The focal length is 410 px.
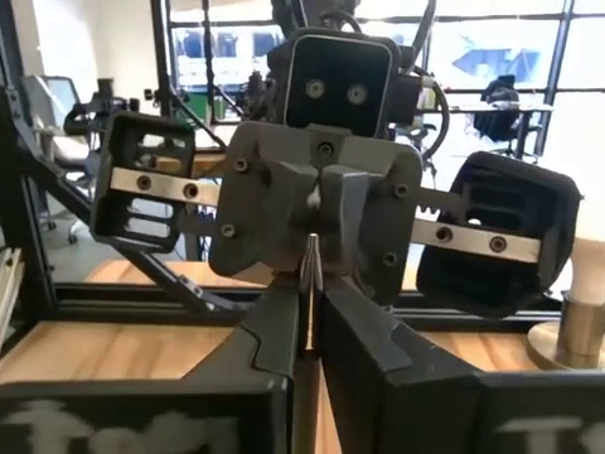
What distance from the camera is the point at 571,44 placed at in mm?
4126

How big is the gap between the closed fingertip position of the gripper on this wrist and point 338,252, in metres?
0.013

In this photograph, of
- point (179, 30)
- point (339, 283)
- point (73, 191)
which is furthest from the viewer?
point (179, 30)

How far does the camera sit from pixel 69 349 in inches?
18.66

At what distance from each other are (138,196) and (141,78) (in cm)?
374.0

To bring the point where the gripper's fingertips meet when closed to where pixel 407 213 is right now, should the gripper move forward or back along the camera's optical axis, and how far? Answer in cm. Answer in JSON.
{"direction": "forward", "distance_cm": 3.4}

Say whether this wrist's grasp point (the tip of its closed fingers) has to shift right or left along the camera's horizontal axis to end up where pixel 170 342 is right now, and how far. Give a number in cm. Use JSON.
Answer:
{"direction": "left", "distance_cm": 16.4}

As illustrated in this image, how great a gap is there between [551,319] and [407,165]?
1.573 feet

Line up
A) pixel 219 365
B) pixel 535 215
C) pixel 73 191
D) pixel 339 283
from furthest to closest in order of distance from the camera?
1. pixel 73 191
2. pixel 535 215
3. pixel 339 283
4. pixel 219 365

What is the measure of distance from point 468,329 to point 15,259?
1.862 feet

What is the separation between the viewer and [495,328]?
52.4 centimetres

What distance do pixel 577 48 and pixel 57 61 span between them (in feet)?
15.760

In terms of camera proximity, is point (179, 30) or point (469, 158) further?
point (179, 30)

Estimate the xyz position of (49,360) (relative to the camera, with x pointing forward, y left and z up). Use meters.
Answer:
(0.456, 0.294, -0.155)

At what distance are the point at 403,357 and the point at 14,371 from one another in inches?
20.45

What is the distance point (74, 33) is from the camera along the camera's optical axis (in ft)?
10.938

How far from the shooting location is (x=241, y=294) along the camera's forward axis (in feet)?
1.846

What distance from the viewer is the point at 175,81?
1.656 metres

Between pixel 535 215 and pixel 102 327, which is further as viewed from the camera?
pixel 102 327

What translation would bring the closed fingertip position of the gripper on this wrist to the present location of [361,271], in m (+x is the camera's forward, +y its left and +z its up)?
(0.034, -0.017, 0.002)

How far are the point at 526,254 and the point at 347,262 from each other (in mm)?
82

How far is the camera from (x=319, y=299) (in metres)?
0.100

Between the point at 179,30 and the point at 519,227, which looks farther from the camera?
the point at 179,30

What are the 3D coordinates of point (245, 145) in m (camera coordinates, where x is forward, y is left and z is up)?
(0.144, 0.020, 0.029)

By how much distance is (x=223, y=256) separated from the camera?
0.142 metres

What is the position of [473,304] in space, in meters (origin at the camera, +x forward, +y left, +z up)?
(0.158, -0.064, -0.029)

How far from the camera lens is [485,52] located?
13.759 ft
